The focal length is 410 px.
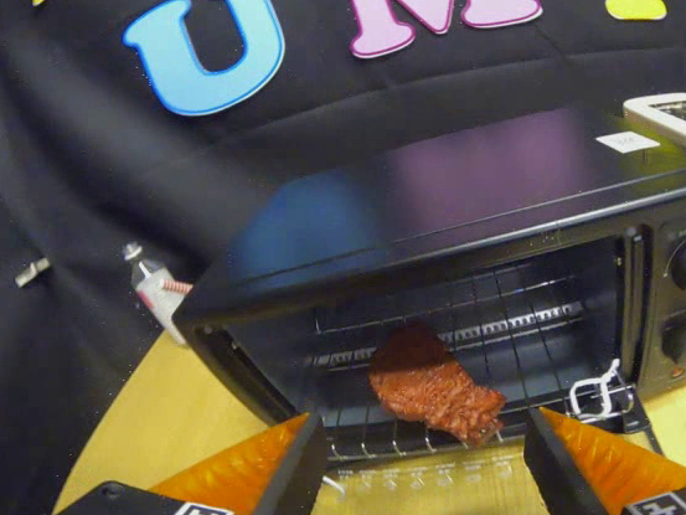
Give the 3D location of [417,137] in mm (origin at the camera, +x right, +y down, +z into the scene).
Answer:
(130, -253, 703)

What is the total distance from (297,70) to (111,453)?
2.509 feet

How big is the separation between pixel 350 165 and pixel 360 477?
30.7 centimetres

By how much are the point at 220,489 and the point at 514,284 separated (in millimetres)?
287

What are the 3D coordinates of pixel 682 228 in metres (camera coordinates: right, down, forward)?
(0.154, -0.015, 0.139)

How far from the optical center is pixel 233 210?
0.795 metres

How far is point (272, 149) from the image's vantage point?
2.417ft

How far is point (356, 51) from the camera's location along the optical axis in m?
0.634

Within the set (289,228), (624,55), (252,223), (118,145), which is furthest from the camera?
(118,145)

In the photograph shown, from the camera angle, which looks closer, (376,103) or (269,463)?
(269,463)

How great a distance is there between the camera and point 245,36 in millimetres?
629

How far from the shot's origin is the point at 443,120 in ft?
2.234

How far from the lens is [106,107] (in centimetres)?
68.6

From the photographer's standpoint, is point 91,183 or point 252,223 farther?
point 91,183

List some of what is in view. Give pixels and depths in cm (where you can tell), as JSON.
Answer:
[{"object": "wire rack", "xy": [505, 336]}, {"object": "toaster oven", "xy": [479, 263], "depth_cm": 16.8}]

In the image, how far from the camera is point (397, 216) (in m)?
0.219

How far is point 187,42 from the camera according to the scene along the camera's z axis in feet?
2.080

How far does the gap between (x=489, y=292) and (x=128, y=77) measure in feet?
2.636
